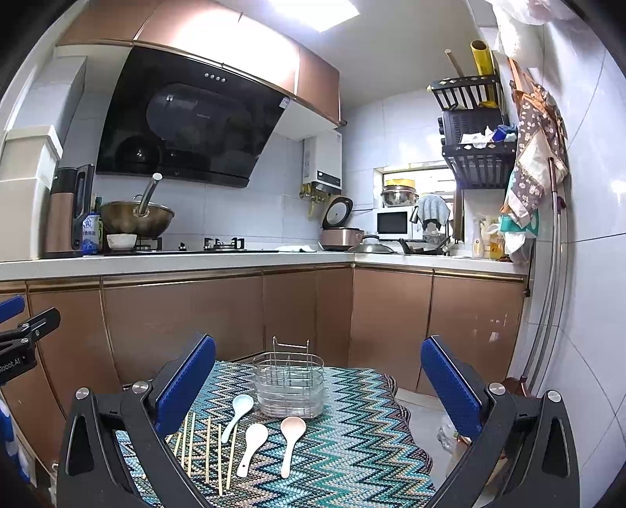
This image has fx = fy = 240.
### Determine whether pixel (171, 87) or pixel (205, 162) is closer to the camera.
pixel (171, 87)

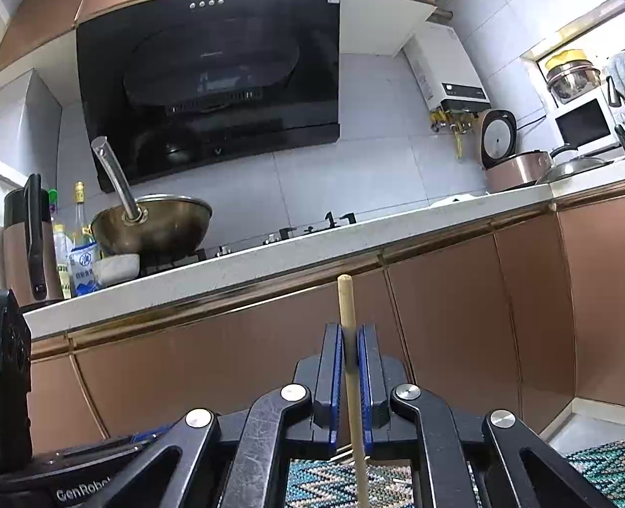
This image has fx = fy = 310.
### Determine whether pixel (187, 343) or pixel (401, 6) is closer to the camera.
pixel (187, 343)

